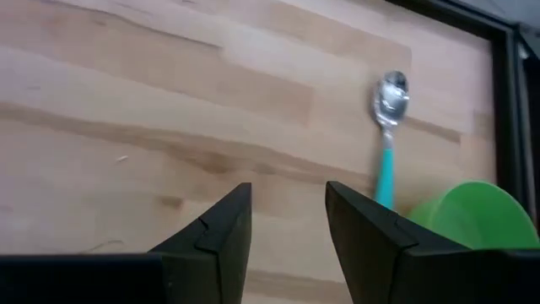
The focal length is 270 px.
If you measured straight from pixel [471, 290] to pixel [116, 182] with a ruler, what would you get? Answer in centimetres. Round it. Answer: 24 centimetres
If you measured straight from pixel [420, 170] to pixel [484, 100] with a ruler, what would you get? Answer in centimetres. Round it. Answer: 14 centimetres
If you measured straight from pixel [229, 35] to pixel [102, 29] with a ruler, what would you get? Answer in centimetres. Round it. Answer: 12 centimetres
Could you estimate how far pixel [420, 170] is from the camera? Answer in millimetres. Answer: 301 millimetres
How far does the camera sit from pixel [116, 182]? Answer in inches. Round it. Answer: 9 inches
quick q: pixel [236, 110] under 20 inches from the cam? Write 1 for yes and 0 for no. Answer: 1
